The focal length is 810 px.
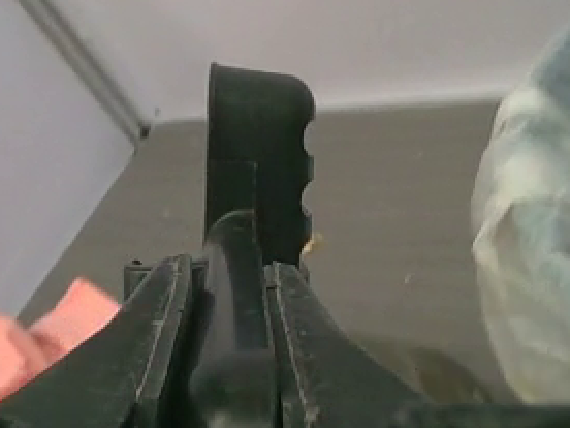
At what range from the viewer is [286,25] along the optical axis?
84.2cm

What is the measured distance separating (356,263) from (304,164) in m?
0.51

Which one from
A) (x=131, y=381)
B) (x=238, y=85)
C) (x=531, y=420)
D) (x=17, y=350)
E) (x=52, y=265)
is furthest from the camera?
(x=52, y=265)

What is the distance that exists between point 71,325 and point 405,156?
0.38 m

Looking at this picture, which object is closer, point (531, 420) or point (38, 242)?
point (531, 420)

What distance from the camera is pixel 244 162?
195mm

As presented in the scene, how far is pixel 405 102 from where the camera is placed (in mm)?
827

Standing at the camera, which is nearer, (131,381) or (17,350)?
(131,381)

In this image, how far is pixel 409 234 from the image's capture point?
0.70 m

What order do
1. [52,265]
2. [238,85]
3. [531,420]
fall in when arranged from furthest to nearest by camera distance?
[52,265], [238,85], [531,420]

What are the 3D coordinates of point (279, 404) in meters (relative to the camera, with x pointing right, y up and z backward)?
(-0.001, -0.021, -0.090)

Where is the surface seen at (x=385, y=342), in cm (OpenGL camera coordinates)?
(7.6, -9.7, -62.9)

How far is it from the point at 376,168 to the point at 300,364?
0.69 metres

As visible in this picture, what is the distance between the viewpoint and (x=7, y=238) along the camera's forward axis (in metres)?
0.97

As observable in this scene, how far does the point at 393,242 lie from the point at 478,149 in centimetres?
11.6

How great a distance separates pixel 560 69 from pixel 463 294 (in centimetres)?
32.5

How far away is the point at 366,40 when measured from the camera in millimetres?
809

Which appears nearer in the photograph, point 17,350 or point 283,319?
point 283,319

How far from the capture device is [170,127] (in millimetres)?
1037

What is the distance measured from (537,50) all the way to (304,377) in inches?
27.36

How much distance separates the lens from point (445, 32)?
29.77 inches

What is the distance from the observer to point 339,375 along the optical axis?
3.61 inches

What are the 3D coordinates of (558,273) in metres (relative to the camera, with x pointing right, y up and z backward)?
(0.083, -0.018, -0.254)
